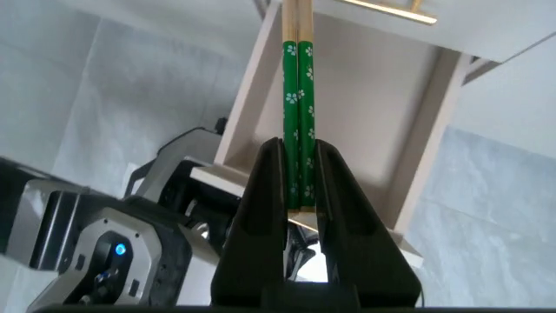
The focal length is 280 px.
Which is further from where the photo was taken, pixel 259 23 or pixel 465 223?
pixel 465 223

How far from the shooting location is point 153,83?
1.090m

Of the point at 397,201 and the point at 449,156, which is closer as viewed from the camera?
the point at 397,201

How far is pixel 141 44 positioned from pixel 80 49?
0.233 metres

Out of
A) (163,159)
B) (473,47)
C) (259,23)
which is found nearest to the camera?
(473,47)

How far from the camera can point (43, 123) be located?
107.8cm

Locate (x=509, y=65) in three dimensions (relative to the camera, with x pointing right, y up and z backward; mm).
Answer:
(336, 131, -406)

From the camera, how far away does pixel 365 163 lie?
630mm

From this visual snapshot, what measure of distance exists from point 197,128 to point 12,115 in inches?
24.76

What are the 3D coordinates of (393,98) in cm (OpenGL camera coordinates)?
(25.4, 12.6, -61.9)

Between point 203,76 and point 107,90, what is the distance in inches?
16.76

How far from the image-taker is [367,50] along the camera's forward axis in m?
0.625

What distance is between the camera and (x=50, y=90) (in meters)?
1.051

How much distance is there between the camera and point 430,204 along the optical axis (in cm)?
94.4

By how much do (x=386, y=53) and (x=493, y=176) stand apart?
1.959 ft

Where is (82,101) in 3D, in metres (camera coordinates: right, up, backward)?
(-0.801, 0.226, -1.161)

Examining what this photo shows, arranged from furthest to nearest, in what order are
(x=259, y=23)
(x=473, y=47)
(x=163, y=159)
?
(x=163, y=159)
(x=259, y=23)
(x=473, y=47)

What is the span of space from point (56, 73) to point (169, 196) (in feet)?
2.196

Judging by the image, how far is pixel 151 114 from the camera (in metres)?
1.096

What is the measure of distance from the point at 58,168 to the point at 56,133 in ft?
0.539

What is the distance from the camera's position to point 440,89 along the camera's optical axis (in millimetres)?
486

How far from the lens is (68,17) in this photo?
100.0cm

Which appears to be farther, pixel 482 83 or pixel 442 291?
pixel 442 291
